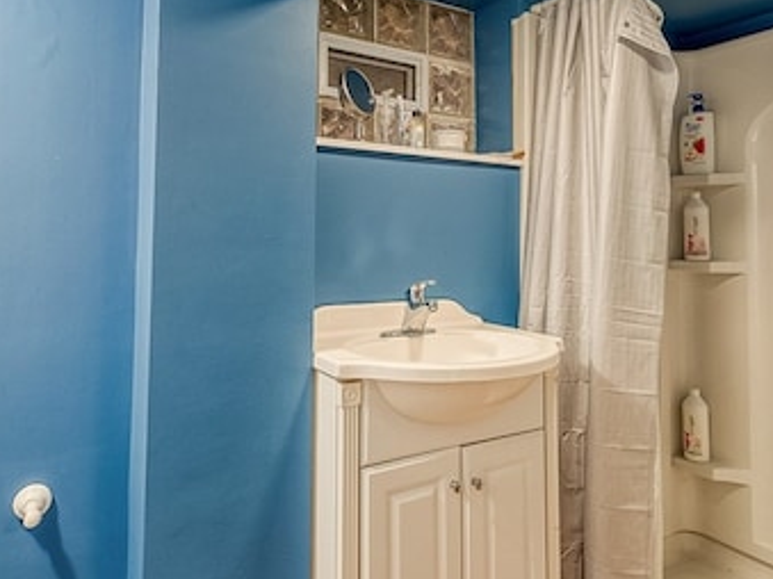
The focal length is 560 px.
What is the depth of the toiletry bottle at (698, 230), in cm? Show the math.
Opposite edges: (696, 191), (696, 261)
Actual size ≈ 25.8 cm
Size in pixels = 261 − 191 = 70 px
Distance from the camera = focal length × actual size ÷ size in pixels = 560 × 25.8 ÷ 70 = 206.4 cm
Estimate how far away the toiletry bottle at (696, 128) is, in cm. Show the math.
Opposite edges: (696, 91), (696, 175)
Actual size ≈ 30.6 cm
Size in pixels = 175 − 91 = 84 px
Distance from the camera = focal length × actual size ÷ size in pixels = 560 × 30.6 ÷ 84 = 204.0 cm
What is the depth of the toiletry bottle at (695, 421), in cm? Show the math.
Opposite edges: (696, 387), (695, 462)
Actual size ≈ 26.8 cm
Size in pixels = √((696 − 695)² + (462 − 387)²) = 75 px
Distance from the camera = focal length × actual size ÷ size in pixels = 560 × 26.8 ÷ 75 = 200.1 cm
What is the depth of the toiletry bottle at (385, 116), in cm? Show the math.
Opposite edges: (386, 89), (383, 144)
Actual size ≈ 16.1 cm
Size in pixels = √((386 − 383)² + (144 − 89)²) = 55 px
Distance from the camera = focal length × actual size ÷ size in pixels = 560 × 16.1 ÷ 55 = 163.9 cm
